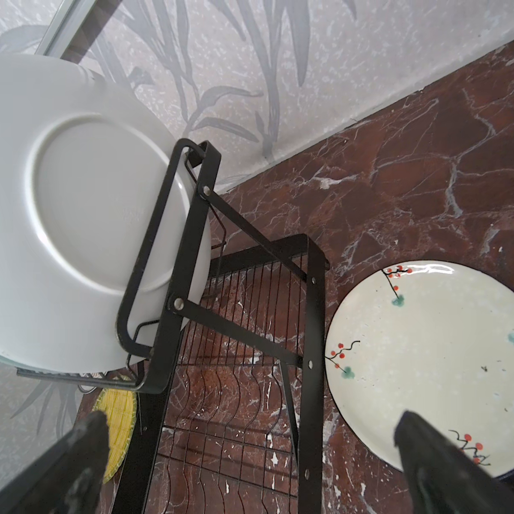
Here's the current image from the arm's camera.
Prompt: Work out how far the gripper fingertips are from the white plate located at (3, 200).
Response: Distance is 15.6 centimeters.

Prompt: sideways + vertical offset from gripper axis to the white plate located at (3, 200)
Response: Move the gripper 12.6 centimeters left and 4.7 centimeters up.

